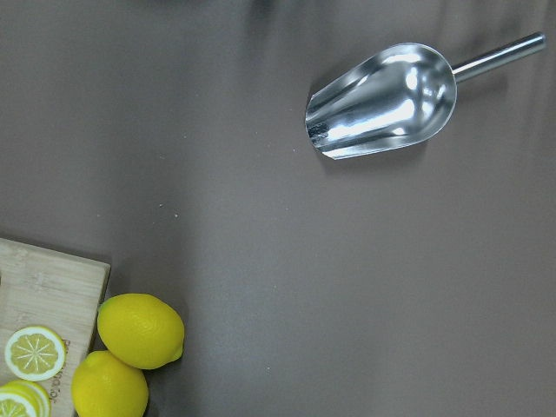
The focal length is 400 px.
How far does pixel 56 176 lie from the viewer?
414 millimetres

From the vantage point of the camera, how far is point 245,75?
0.420 m

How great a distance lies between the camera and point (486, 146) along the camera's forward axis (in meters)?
0.449

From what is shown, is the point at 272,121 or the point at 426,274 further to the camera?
the point at 426,274

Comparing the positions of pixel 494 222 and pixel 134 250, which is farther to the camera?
pixel 494 222

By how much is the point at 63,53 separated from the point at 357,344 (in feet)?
1.444

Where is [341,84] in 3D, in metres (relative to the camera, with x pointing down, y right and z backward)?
(-0.124, 0.063, -0.405)

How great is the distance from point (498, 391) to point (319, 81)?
420mm

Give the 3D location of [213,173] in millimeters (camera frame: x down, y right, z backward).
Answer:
(-36, -70, -427)

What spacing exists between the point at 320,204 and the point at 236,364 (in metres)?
0.201

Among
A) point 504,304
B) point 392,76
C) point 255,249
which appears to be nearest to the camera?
point 392,76

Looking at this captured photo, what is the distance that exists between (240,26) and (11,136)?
25.8cm

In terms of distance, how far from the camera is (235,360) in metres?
0.448

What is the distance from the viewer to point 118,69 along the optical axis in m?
0.409

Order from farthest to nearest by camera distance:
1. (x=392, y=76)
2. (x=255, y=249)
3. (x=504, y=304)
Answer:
(x=504, y=304) > (x=255, y=249) > (x=392, y=76)

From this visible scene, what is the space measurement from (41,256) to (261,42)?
314mm

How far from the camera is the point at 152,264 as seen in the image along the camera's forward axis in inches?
16.94

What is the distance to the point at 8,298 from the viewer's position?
0.405m

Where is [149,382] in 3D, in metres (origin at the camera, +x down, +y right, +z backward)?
(0.193, -0.142, -0.442)

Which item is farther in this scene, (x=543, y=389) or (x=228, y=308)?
(x=543, y=389)

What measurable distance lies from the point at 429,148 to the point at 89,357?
16.38 inches

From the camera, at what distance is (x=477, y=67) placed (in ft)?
1.287

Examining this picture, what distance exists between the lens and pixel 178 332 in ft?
1.314
